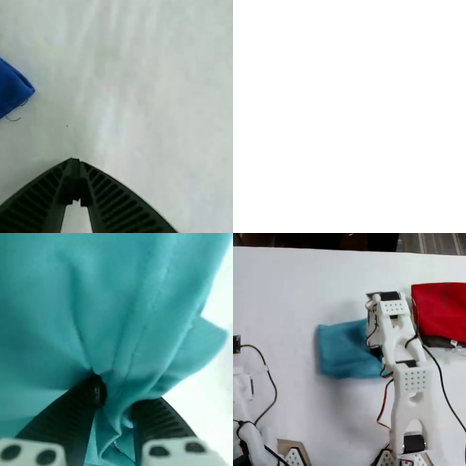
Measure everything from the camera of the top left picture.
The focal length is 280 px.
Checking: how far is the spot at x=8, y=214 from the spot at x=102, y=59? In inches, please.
Approximately 3.1 inches
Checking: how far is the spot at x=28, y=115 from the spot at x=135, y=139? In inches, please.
Approximately 2.1 inches
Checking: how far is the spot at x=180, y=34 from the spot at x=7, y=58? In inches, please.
Approximately 3.2 inches
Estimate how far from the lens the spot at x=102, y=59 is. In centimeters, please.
Approximately 13.3 centimeters
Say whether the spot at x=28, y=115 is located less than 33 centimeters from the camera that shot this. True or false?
True
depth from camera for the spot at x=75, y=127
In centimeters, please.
Approximately 13.5 centimeters
